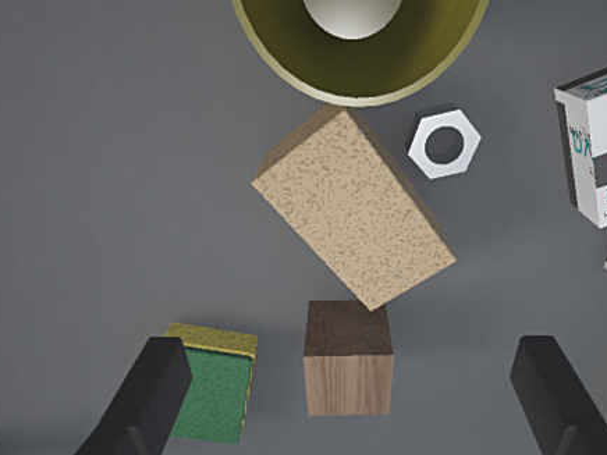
What side-to-side motion aligns the claw with the sponge near 215,383?
a. left: 110 mm
b. right: 110 mm

a. left: 110 mm

Tell me how the hand must move, in its own frame, to be at the cube near 347,359.
a. left: 1 mm, then up: 110 mm, then forward: 106 mm
b. left: 1 mm, then down: 110 mm, then forward: 106 mm

b. left: 1 mm, then down: 110 mm, then forward: 106 mm

For the gripper to line up with the sponge near 215,383, what vertical move in the end effector's frame is needed?
a. up: 168 mm
b. down: 168 mm

b. down: 168 mm

Up or down, in the image from the gripper's camera, to point the fingers at the nut?
a. down
b. up

b. up

Hey, is the box near 354,205 within 50 mm of your fingertips right now?
a. No
b. Yes

a. No

The nut: left or right of the hand?
a. left
b. right

b. right

Exercise: find the lateral displacement from the fingertips to the point at 319,310.
a. left: 23 mm
b. right: 23 mm

a. left: 23 mm

